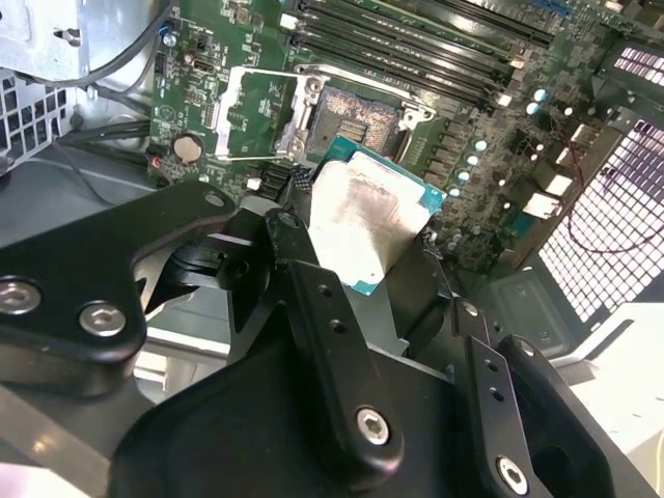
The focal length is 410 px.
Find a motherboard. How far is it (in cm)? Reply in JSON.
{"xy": [471, 93], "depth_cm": 28.3}
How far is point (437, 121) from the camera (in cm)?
29.6
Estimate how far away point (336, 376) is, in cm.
6.7
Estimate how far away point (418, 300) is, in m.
0.129
